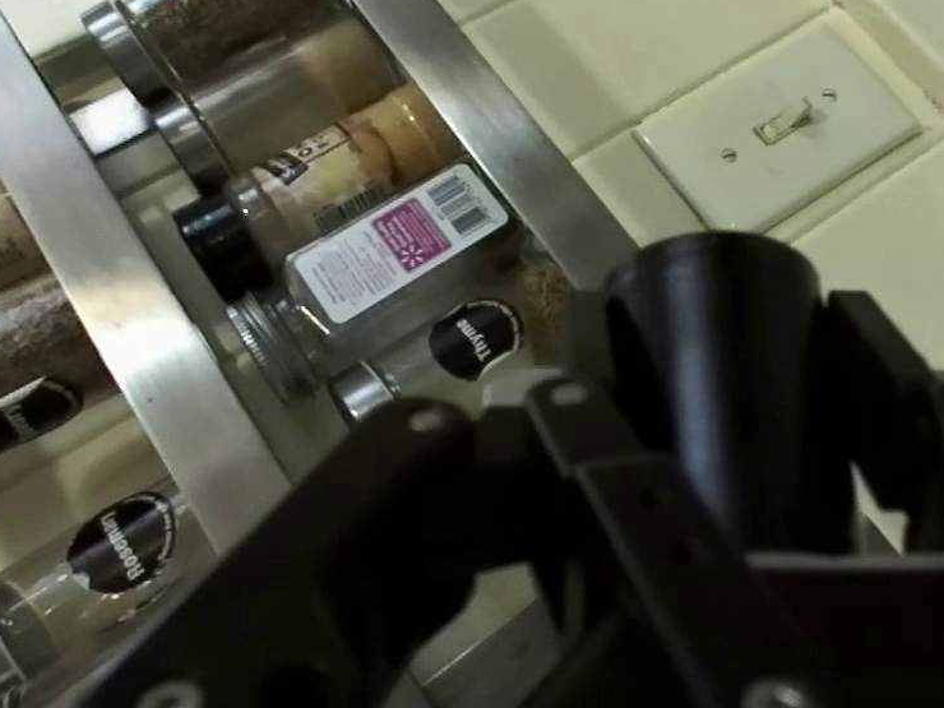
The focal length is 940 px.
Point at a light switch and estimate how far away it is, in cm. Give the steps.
Location: (778, 128)
Edges: (736, 65), (819, 195)
Span in the image = √((819 - 736)² + (195 - 65)²) = 154 px
Actual span ≈ 7.1 cm
Distance = focal length · actual span / span in the image = 940 · 7.1 / 154 = 43.3 cm
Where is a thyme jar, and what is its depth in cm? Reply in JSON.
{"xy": [477, 338], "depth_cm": 30.3}
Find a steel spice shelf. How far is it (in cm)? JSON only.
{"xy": [439, 63], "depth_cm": 31.1}
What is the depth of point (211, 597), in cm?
8.8
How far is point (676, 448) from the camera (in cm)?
14.1
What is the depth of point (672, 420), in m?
0.144
